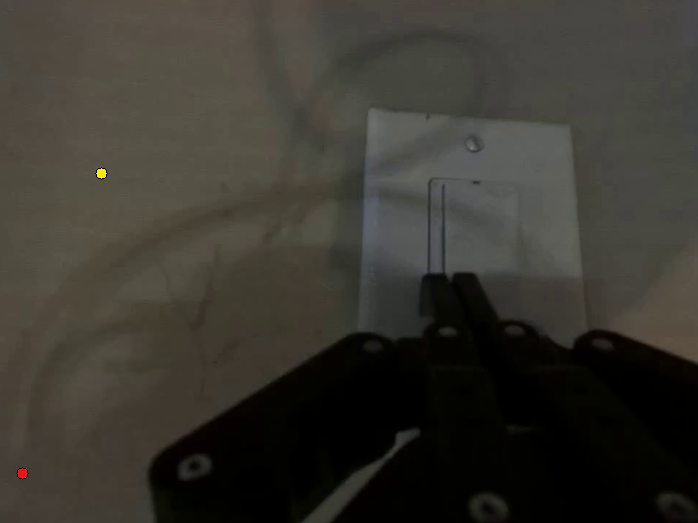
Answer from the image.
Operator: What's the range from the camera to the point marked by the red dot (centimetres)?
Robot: 16.5
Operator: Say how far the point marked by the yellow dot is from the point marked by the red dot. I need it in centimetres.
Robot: 10.1
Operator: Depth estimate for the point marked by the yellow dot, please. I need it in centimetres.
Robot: 19.3
